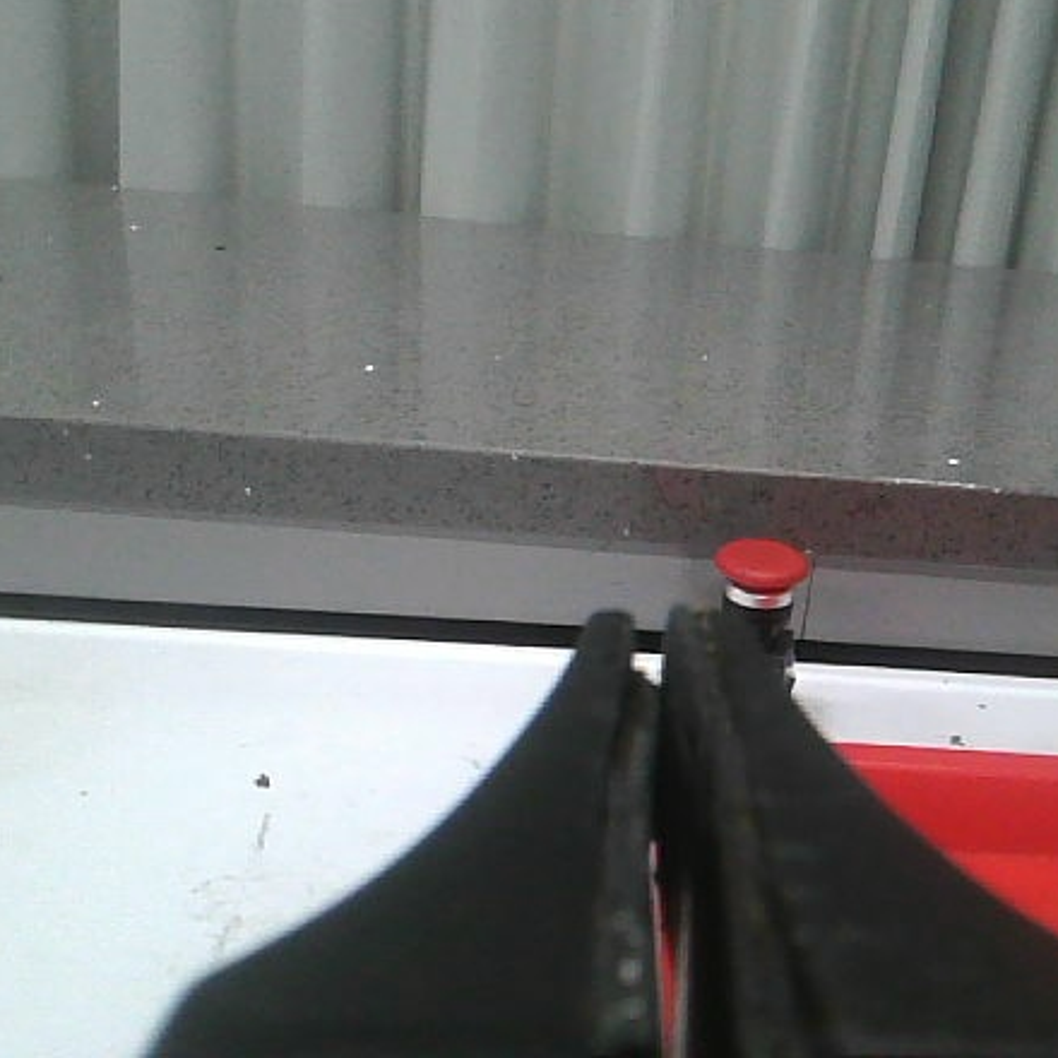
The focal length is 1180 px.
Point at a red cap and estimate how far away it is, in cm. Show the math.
Pixel: (768, 566)
Edge pixels: (720, 567), (809, 567)
Span in pixels = 809 - 720 = 89 px
Real span: about 3.6 cm
Depth = focal length * real span / span in pixels = 1180 * 3.6 / 89 = 47.7 cm
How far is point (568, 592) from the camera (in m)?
0.556
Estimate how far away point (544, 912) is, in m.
0.066
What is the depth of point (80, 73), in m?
1.082
